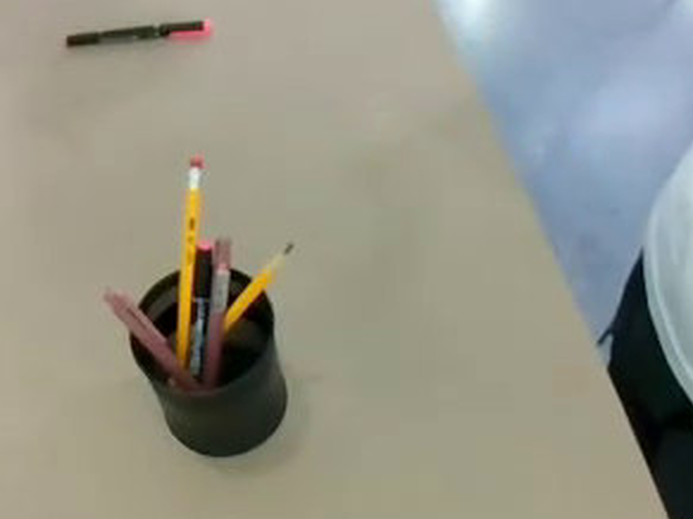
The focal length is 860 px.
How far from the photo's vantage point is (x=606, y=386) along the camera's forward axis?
558mm

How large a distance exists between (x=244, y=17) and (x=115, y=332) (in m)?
0.330

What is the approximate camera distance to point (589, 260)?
1.744 m

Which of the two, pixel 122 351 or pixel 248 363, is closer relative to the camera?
pixel 248 363

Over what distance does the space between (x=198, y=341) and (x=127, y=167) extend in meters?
0.237

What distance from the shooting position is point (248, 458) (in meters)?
0.534

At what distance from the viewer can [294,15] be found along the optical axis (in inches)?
30.06

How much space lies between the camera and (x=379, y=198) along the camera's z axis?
0.646 meters

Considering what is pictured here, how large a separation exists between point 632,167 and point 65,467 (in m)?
1.622

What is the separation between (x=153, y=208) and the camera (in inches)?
25.43

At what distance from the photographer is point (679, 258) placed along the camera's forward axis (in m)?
0.659

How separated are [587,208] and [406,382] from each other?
136.0cm

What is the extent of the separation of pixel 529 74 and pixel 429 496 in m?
1.691

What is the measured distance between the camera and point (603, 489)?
51.7cm

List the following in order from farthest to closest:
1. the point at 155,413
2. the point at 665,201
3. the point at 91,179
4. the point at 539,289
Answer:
the point at 665,201
the point at 91,179
the point at 539,289
the point at 155,413

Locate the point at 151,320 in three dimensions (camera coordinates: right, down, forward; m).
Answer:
(-0.115, 0.035, 0.499)

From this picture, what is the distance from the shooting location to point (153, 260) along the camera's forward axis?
62.1cm

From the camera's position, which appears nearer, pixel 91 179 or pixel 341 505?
pixel 341 505

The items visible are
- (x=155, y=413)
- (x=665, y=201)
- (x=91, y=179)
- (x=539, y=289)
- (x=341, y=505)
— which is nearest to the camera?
(x=341, y=505)

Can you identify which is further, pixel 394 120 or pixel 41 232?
pixel 394 120

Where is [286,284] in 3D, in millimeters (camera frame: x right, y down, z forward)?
(-42, 17, 607)

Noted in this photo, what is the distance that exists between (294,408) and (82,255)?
0.666 feet

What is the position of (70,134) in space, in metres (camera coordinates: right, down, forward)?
(-0.228, -0.107, 0.691)
